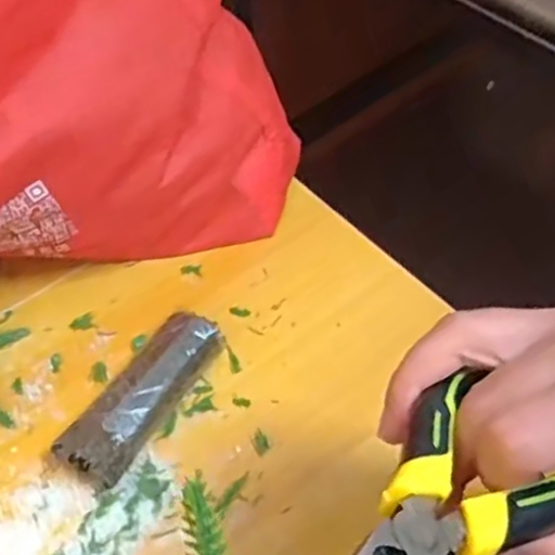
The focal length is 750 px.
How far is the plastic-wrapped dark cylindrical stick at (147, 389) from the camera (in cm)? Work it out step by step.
Edges: (202, 316), (82, 470)
Actual span ≈ 10.8 cm
Span in pixels = √((202 - 82)² + (470 - 316)²) = 195 px
Depth = focal length · actual span / span in pixels = 750 · 10.8 / 195 = 41.5 cm
